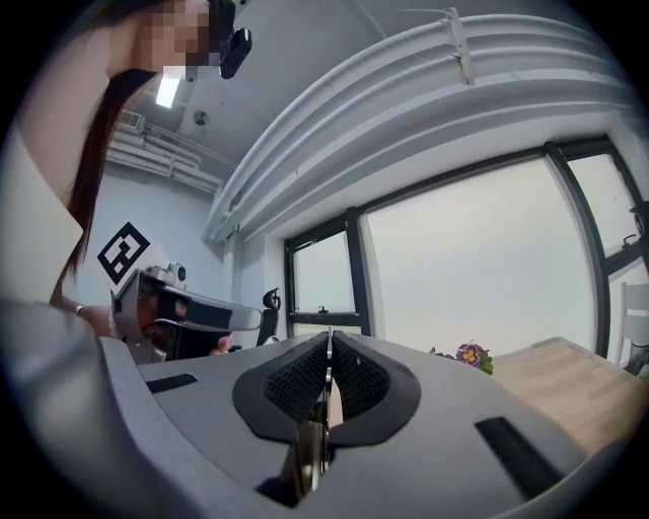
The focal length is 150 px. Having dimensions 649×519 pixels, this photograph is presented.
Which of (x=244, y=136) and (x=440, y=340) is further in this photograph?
(x=244, y=136)

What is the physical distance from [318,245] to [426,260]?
37.26 inches

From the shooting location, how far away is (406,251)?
101.2 centimetres

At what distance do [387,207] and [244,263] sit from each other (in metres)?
1.841

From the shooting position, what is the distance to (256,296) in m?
1.562

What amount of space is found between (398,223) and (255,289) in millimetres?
1578

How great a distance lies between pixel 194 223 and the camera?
5.873 ft

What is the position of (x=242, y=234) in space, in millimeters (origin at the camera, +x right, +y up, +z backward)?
(-1218, 324, -1980)

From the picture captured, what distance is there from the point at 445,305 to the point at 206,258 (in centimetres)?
272.9

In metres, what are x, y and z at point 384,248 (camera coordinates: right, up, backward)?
(0.423, 0.066, -1.120)

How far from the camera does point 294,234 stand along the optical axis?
1676 millimetres

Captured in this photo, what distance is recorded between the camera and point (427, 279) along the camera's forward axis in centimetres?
89.6

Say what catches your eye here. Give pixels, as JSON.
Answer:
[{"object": "utensil", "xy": [327, 376]}]

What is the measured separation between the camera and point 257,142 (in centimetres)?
78.6

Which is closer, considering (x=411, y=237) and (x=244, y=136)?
(x=411, y=237)

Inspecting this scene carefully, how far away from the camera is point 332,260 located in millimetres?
1368

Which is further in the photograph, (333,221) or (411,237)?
(333,221)

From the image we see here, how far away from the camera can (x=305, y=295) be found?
153.1cm
